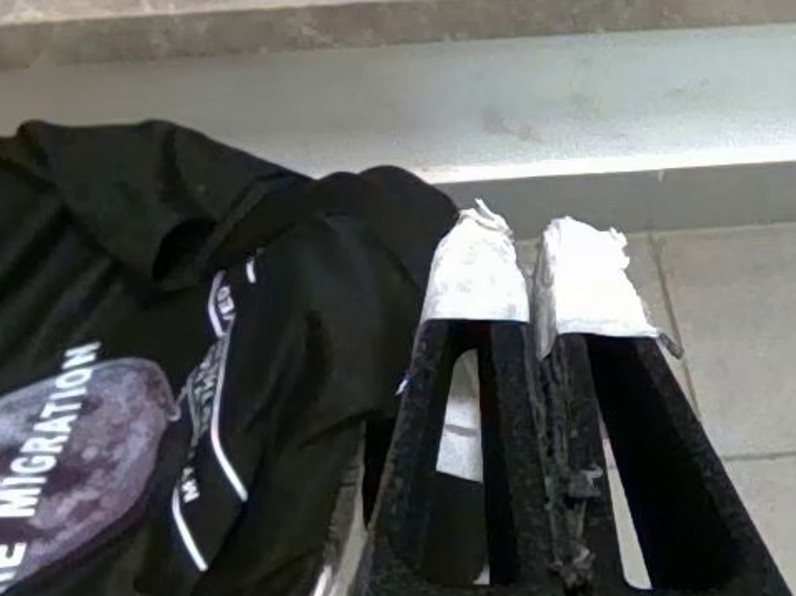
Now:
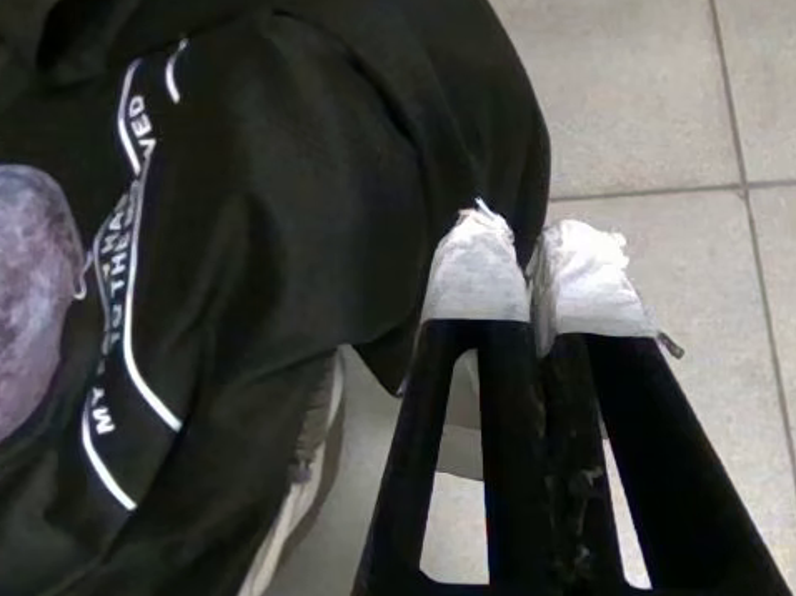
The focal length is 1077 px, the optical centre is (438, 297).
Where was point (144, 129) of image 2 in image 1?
[227, 306]
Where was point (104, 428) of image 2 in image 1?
[190, 497]
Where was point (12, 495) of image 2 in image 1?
[108, 570]
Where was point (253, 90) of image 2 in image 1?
[313, 256]
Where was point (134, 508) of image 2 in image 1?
[205, 569]
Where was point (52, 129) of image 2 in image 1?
[153, 330]
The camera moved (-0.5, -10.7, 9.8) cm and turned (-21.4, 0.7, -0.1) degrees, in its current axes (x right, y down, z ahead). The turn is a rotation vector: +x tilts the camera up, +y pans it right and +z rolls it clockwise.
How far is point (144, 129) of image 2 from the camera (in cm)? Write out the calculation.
In image 1: (227, 306)
Lens distortion: small
Corrected for the turn = (227, 306) rotated by (21.4, -0.7, 0.1) degrees = (198, -116)
Disparity in y = -116 - 129 = -245 px
Pixels from centre = -116 - 297 = -413 px
Depth = (focal length * move down - pixels from centre * move ahead) / disparity = (1077 * (-10.7) - (-413) * 9.8) / (-245) = (-11523.9 - (-4047.4)) / (-245) = -7476.5 / (-245) = 30.5 cm
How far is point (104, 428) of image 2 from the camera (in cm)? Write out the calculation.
In image 1: (190, 497)
Lens distortion: small
Corrected for the turn = (190, 497) rotated by (21.4, -0.7, 0.1) degrees = (176, 90)
Disparity in y = 90 - 428 = -338 px
Pixels from centre = 90 - 297 = -207 px
Depth = (focal length * move down - pixels from centre * move ahead) / disparity = (1077 * (-10.7) - (-207) * 9.8) / (-338) = (-11523.9 - (-2028.6)) / (-338) = -9495.3 / (-338) = 28.1 cm
